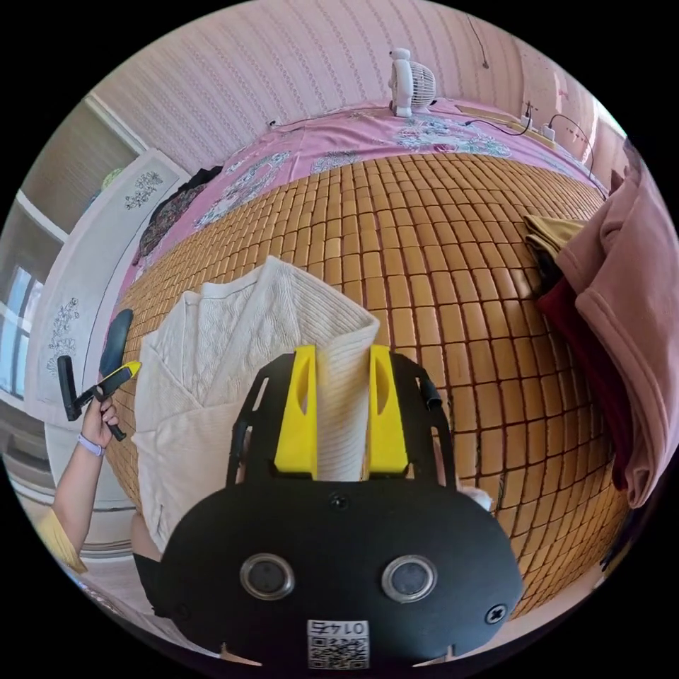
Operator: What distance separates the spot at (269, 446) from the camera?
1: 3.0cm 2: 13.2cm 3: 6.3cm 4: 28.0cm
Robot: 3
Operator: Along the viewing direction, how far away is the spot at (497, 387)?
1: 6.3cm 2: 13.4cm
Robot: 2
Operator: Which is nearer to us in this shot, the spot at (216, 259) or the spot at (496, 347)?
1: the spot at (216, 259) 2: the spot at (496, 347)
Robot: 2
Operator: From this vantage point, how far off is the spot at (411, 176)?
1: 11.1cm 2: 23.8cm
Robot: 2
